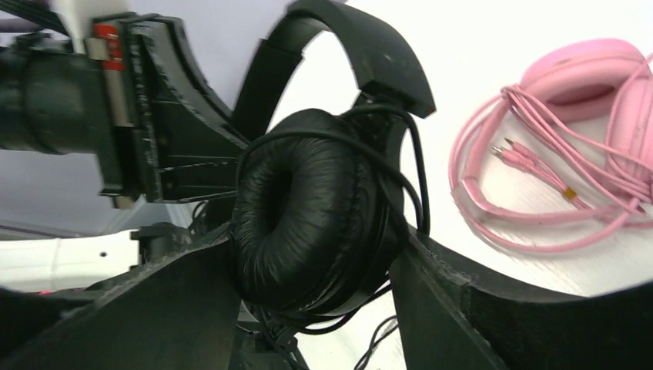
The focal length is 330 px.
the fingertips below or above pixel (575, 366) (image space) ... above
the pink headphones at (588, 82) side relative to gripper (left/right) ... right
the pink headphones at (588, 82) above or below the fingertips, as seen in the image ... above
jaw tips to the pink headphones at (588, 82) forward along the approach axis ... 184 mm
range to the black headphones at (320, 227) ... 98 mm
